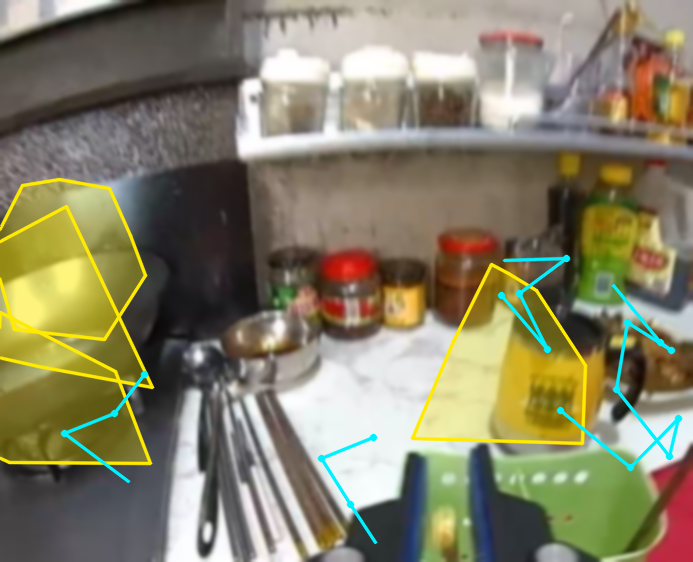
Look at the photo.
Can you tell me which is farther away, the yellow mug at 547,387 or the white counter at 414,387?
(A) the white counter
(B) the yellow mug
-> (A) the white counter
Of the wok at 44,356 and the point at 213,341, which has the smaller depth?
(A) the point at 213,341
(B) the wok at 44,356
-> (B) the wok at 44,356
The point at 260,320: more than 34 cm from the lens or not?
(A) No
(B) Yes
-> (B) Yes
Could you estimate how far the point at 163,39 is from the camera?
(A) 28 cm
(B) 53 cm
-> (B) 53 cm
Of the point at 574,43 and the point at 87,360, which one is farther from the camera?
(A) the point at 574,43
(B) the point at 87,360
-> (A) the point at 574,43
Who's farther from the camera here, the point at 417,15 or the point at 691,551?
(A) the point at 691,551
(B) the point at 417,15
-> (B) the point at 417,15
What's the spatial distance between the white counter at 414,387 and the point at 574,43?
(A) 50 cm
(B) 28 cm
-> (A) 50 cm
